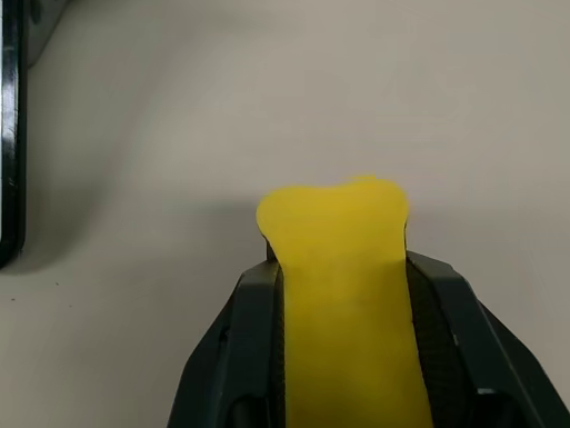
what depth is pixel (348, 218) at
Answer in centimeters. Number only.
10.0

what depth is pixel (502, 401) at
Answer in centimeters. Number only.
5.8

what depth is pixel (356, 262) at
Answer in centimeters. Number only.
9.3

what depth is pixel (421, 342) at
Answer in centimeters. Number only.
7.9

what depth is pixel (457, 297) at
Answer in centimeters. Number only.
7.2

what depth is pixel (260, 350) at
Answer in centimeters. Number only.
6.4

